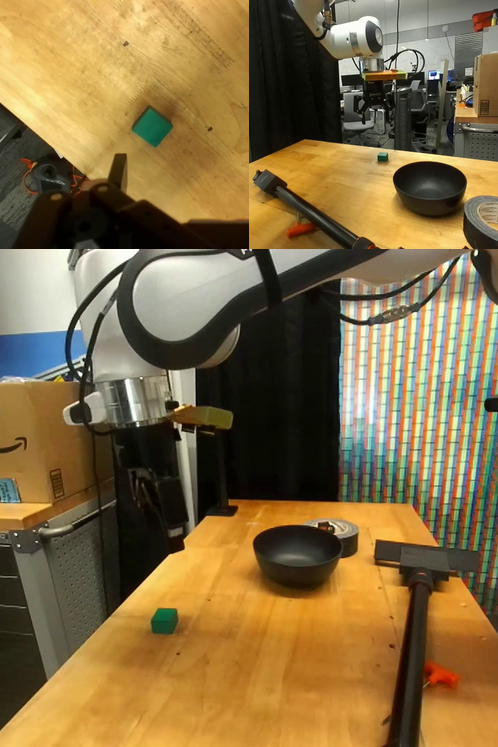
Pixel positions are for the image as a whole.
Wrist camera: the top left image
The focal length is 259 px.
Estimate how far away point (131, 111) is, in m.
0.303
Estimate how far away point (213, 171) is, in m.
0.324
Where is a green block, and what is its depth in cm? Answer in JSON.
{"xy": [152, 128], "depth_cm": 28.3}
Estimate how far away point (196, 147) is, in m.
0.316
